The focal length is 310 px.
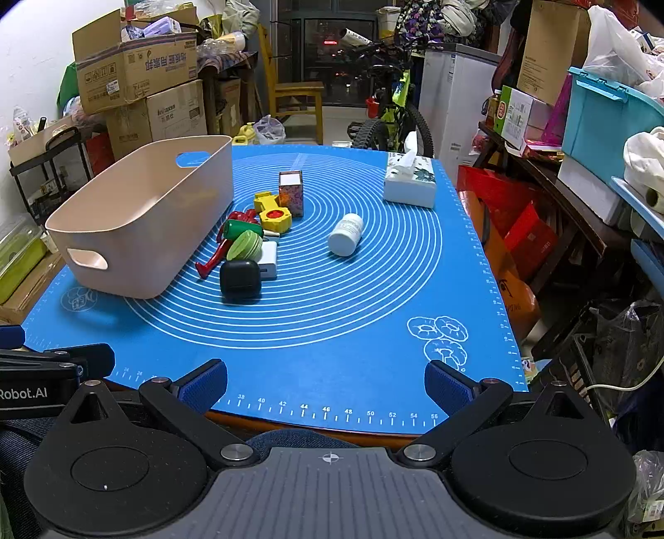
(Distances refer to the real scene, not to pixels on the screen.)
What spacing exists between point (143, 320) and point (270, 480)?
13.70 inches

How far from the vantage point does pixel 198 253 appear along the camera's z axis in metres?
0.41

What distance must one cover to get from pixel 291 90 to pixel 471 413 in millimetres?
2195

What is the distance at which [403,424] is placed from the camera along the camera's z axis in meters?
0.25

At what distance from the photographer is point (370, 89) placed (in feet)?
9.01

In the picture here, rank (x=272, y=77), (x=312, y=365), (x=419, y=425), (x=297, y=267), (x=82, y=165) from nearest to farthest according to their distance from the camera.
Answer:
(x=419, y=425) → (x=312, y=365) → (x=297, y=267) → (x=82, y=165) → (x=272, y=77)

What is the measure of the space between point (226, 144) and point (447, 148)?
1.37 meters

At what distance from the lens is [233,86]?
143.9 cm

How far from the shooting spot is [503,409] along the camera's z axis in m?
0.08

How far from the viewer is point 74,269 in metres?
0.31

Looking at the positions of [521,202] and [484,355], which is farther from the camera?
[521,202]

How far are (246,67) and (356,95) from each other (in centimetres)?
176.7

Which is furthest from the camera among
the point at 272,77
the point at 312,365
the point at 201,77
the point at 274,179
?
the point at 272,77

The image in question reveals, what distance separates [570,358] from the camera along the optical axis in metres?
0.55

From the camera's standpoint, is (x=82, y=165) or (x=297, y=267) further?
(x=82, y=165)

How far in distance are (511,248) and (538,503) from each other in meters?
1.02

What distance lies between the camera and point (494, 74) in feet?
3.27

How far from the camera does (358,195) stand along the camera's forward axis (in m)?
0.54

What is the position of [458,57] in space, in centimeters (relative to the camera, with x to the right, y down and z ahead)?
(60.4, -111.1, 106.9)

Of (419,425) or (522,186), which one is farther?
(522,186)

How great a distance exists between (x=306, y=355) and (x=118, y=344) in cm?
22.3

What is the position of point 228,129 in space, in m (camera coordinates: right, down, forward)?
(-0.589, -0.926, 1.527)

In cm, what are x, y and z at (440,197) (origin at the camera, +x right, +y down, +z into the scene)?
(21.0, -18.2, 55.5)
